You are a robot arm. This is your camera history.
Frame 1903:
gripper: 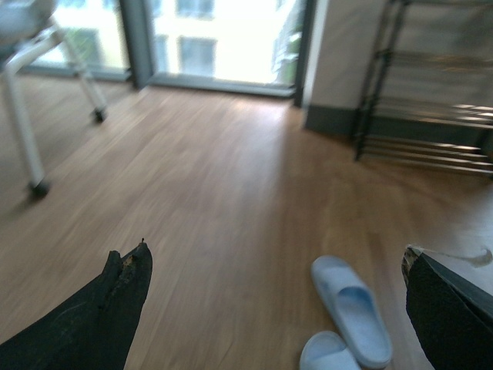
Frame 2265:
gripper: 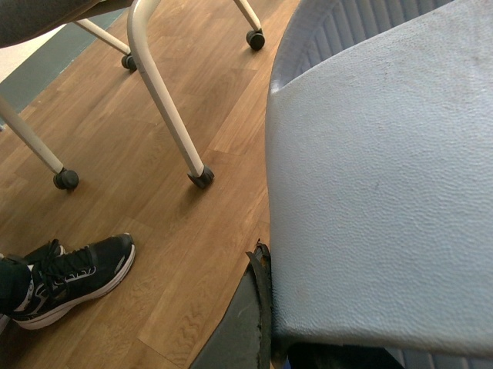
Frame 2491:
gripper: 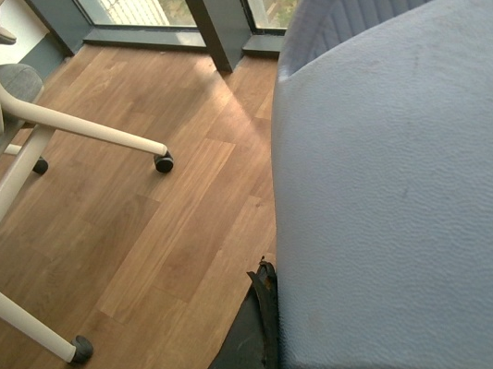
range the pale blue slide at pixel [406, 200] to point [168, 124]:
1106 mm
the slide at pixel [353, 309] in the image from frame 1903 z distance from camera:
584 mm
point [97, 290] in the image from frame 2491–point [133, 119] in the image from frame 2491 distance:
574 mm
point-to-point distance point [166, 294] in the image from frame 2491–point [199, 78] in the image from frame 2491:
729 mm
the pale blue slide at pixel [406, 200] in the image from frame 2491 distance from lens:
61 mm
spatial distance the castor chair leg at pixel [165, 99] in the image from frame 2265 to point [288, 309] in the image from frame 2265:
524 mm
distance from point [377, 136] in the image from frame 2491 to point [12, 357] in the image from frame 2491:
1008 mm
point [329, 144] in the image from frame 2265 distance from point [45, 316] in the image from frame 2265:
699 mm
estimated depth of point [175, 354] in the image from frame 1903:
531 mm
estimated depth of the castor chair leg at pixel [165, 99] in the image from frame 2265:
534 mm
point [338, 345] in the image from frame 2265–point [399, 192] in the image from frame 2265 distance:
31 mm
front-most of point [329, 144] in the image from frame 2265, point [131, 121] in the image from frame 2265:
point [329, 144] in the image from frame 2265
